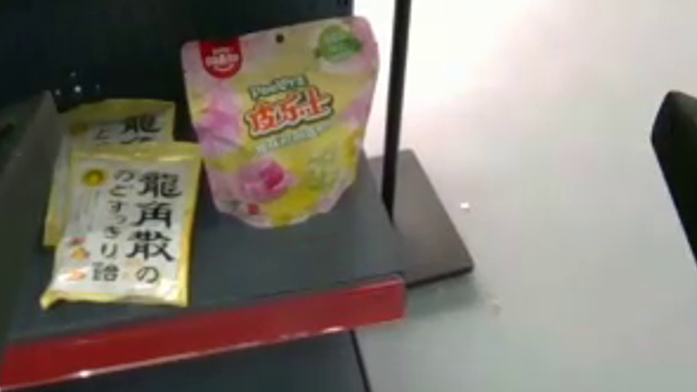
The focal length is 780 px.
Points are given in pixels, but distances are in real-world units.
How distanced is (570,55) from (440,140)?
1.414 ft

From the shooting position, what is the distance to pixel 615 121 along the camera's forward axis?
169.2 centimetres

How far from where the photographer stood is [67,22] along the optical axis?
0.795 metres

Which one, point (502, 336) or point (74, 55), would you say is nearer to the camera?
point (74, 55)

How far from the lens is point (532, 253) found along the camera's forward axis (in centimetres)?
143.9

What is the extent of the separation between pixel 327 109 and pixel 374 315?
0.206 metres

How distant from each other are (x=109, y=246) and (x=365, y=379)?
51.8 centimetres

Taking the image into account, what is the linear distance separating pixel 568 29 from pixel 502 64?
21.6 cm

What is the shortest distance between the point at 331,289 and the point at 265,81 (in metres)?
0.206

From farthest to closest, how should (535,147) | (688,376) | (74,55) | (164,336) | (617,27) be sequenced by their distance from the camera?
(617,27) → (535,147) → (688,376) → (74,55) → (164,336)

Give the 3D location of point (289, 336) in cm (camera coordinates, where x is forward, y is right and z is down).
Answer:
(74.8, -5.6, 13.2)

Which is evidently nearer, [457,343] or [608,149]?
[457,343]

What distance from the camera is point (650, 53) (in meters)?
1.845

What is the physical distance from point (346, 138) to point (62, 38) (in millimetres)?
329

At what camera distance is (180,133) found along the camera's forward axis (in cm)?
88.0

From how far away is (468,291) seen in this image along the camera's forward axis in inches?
54.20

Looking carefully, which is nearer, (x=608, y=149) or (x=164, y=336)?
(x=164, y=336)

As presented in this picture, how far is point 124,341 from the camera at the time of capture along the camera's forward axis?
701 millimetres

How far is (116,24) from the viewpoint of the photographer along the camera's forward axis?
0.813 metres

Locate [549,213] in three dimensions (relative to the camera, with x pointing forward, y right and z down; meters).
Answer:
(1.505, 0.377, 0.031)

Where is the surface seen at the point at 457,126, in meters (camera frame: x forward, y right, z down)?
(1.649, 0.227, -0.148)

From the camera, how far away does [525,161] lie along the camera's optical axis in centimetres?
159.1

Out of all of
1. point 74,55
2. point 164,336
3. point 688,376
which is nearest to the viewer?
point 164,336
